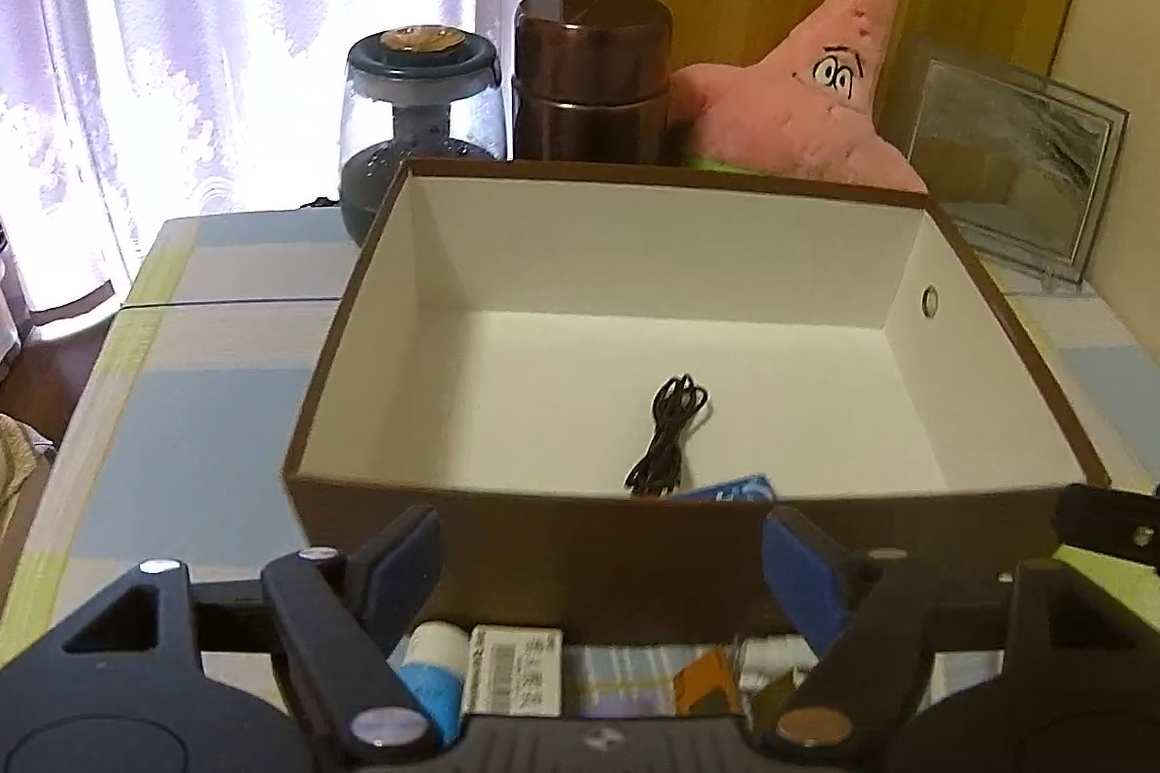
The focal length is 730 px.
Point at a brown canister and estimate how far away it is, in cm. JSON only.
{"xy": [593, 52], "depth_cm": 44.0}
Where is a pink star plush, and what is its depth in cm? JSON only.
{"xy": [793, 114], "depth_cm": 49.2}
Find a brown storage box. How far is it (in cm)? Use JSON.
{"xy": [517, 311], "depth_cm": 49.6}
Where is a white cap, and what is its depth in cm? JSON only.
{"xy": [436, 644], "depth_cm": 28.7}
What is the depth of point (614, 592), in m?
0.283
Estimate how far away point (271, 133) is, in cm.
135.6
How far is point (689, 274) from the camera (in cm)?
47.9
